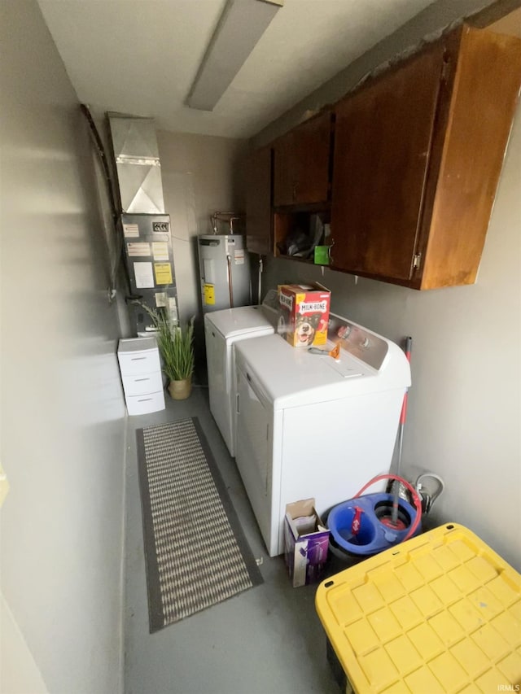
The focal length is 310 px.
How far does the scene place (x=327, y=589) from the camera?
108cm

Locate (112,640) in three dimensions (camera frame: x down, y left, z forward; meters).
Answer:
(1.10, 0.55, 1.15)

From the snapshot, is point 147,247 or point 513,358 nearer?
point 513,358

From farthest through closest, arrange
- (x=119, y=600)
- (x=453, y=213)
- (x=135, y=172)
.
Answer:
(x=135, y=172) → (x=119, y=600) → (x=453, y=213)

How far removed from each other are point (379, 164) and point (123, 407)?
8.24ft

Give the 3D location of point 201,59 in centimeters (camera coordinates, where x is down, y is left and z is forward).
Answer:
(-158, 32, 169)

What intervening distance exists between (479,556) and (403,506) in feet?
1.38

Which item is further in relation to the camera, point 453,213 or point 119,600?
point 119,600

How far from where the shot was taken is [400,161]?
1110 millimetres

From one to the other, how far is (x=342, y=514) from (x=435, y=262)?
4.19 feet

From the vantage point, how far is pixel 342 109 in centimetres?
136

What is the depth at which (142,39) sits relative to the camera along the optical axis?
1520 mm

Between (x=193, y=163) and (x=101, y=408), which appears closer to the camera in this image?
(x=101, y=408)

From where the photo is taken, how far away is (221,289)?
3.12m

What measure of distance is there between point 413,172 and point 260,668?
195 centimetres

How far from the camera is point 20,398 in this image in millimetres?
613

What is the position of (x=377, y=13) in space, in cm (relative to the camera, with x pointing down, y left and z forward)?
(-144, -50, 132)

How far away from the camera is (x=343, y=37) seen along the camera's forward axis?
4.90 ft

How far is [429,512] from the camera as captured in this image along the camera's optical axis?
1.58 meters

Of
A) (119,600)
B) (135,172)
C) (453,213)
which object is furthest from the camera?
(135,172)

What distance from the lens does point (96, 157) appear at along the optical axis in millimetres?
2619

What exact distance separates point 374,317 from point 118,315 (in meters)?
2.50

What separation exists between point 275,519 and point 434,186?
1.53 m
